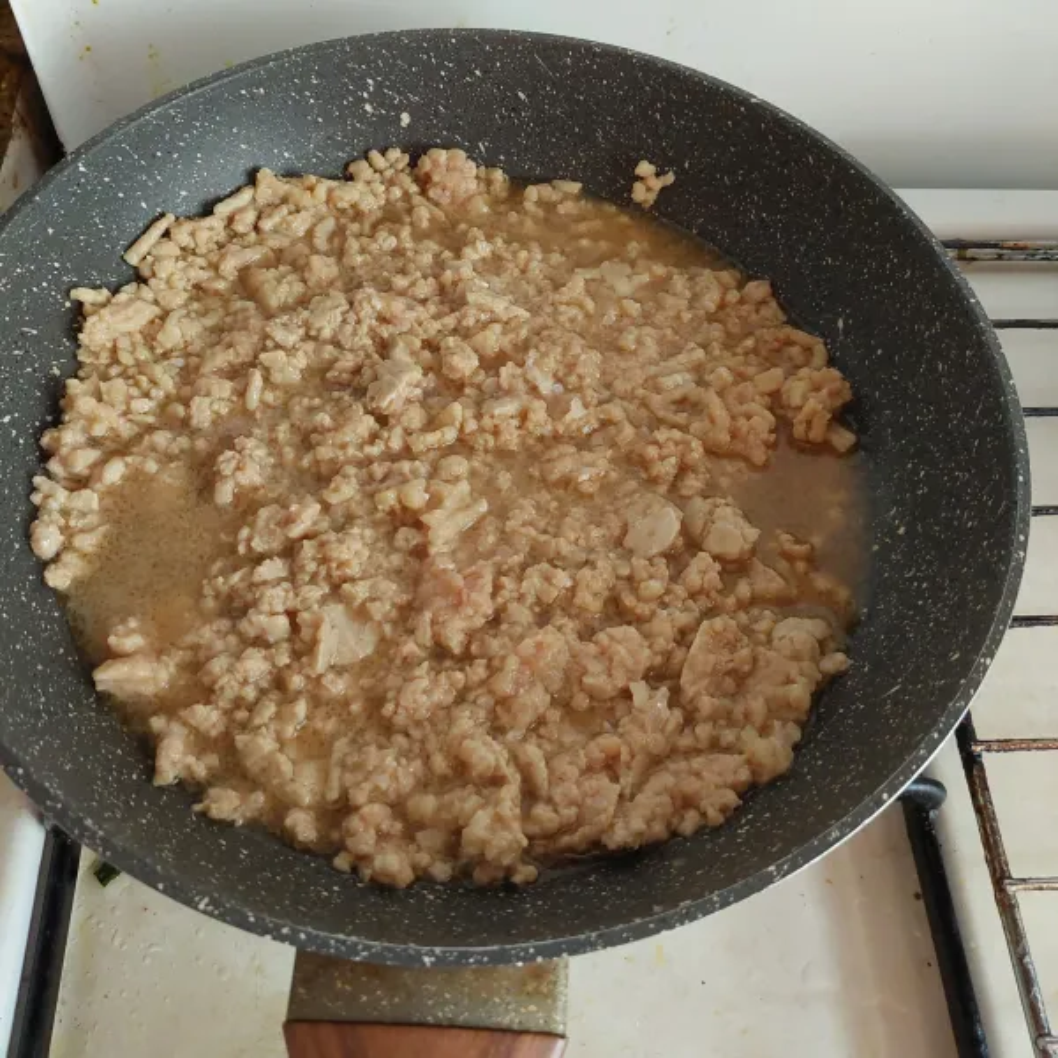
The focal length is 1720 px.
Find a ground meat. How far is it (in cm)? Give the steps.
Location: (447, 517)
Endpoints: (66, 411), (841, 630)
Size in pixels = √((841 − 66)² + (630 − 411)²) = 805 px
True size ≈ 21.0 cm
Distance from the camera = focal length × true size / size in pixels = 1720 × 21.0 / 805 = 44.9 cm
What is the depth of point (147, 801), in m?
0.41
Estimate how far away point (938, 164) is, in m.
0.55
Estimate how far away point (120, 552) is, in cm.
44.4
